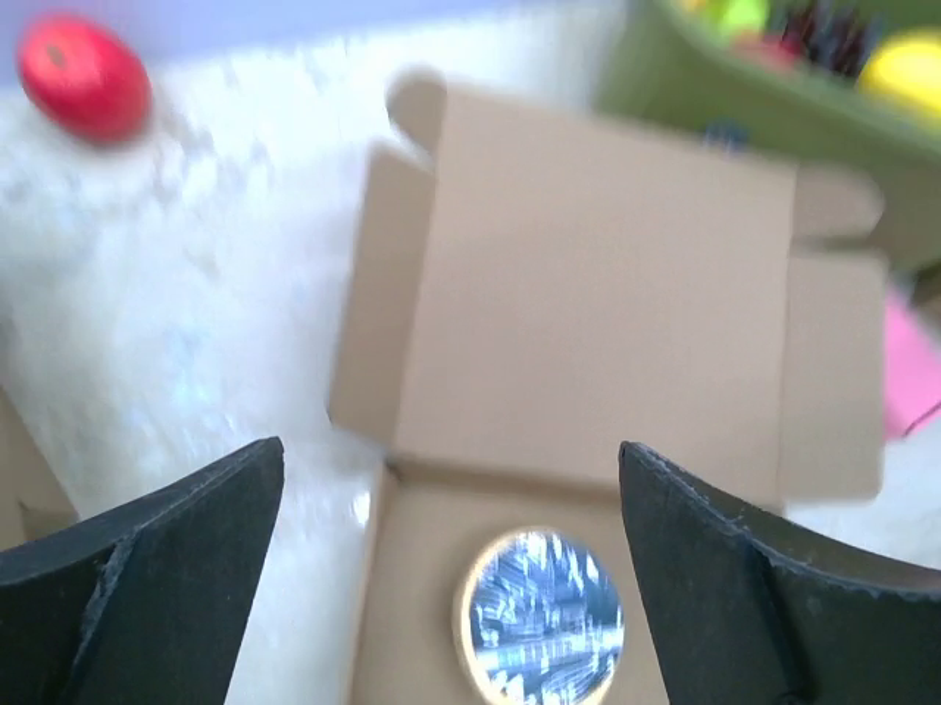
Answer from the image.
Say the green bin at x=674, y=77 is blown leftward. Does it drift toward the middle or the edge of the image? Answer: the middle
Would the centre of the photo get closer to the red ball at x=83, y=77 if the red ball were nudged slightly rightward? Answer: yes
